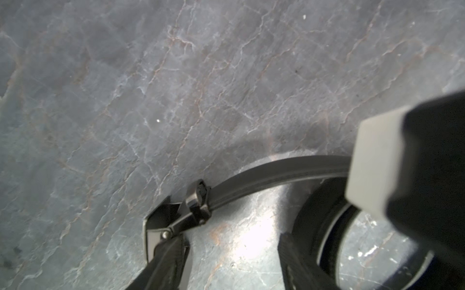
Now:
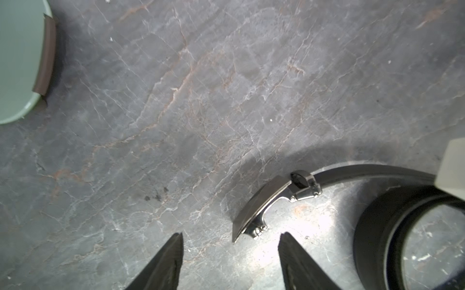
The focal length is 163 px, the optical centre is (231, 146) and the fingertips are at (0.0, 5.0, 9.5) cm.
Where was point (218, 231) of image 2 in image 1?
[111, 287]
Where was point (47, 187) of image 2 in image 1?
out of view
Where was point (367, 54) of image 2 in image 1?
[275, 10]
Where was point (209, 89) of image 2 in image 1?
[54, 90]
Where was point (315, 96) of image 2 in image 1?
[215, 77]
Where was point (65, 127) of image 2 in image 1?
out of view
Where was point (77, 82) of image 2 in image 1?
out of view
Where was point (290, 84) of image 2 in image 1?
[176, 66]
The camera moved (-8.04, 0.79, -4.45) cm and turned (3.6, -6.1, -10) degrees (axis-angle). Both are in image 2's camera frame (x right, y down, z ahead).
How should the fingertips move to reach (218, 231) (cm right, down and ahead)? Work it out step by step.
In image 1: (111, 287)
Lens distortion: small
Without the rotation = (111, 287) rotated by (-3.6, 6.1, 10) degrees = (108, 272)
Shift in x = 108 - 218 = -110 px
Pixels from centre = 108 - 231 = -123 px
Depth = (focal length * move right - pixels from centre * move ahead) / shift = (163 * (-8.04) - (-123) * (-4.45)) / (-110) = (-1310.52 - 547.35) / (-110) = -1857.87 / (-110) = 16.9 cm
Right of the camera ≈ -1.3 cm
Down from the camera ≈ 8.2 cm
Offset = (right, down, depth) - fingertips = (-1.3, 8.2, 16.9) - (0.0, 5.0, 9.5) = (-1.3, 3.2, 7.4) cm
Between the fingers? no
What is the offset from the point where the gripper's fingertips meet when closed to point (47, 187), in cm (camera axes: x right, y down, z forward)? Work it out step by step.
In image 1: out of view, so can't triangulate
Estimated depth ≈ 17.4 cm
Right of the camera ≈ -19.8 cm
Down from the camera ≈ 4.1 cm
Offset = (right, down, depth) - fingertips = (-19.8, 4.1, 17.4) - (0.0, 5.0, 9.5) = (-19.8, -0.9, 7.9) cm
Between the fingers? no
